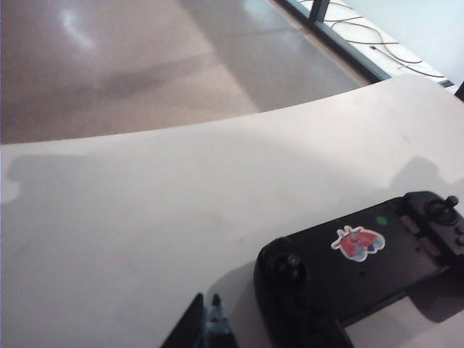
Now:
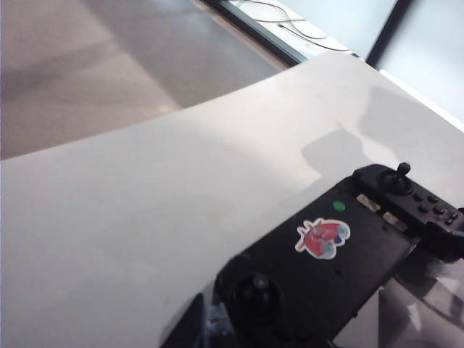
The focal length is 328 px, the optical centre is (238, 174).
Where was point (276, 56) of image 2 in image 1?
[364, 77]
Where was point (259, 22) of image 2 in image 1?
[351, 43]
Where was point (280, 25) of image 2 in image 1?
[372, 47]
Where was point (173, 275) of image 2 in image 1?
[250, 225]
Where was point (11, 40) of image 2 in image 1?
[131, 47]
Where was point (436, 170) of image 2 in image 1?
out of view
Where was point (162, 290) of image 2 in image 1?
[241, 233]
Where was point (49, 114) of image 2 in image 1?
[154, 112]
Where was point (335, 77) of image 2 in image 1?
[411, 97]
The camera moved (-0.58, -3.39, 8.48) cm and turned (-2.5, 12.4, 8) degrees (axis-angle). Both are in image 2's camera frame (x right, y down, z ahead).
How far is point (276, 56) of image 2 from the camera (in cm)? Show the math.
Match in image 1: (364, 77)
Lens distortion: small
Corrected for the turn = (364, 77) rotated by (2.5, -12.4, -8) degrees = (274, 56)
Disparity in x = 274 - 276 = -2 px, too small to triangulate
Depth by eye: about 183.5 cm
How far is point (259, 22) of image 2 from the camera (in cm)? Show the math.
Match in image 1: (351, 43)
Lens distortion: small
Corrected for the turn = (351, 43) rotated by (2.5, -12.4, -8) degrees = (258, 23)
Disparity in x = 258 - 259 = -1 px, too small to triangulate
Depth by eye: about 197.8 cm
